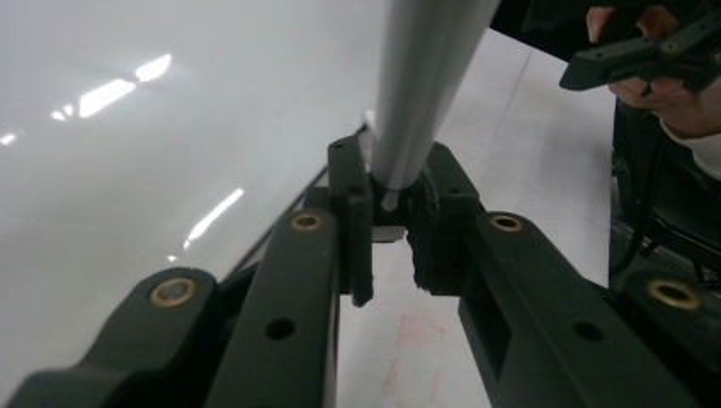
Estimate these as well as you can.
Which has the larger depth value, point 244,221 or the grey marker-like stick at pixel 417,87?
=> point 244,221
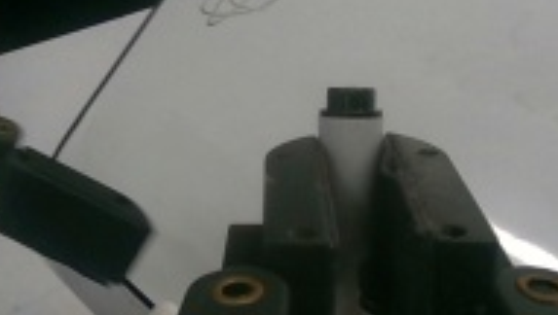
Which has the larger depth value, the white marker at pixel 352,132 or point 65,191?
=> point 65,191
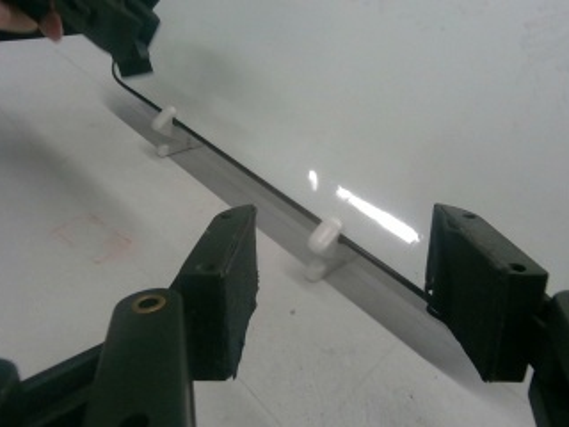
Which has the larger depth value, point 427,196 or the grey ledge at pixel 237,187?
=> the grey ledge at pixel 237,187
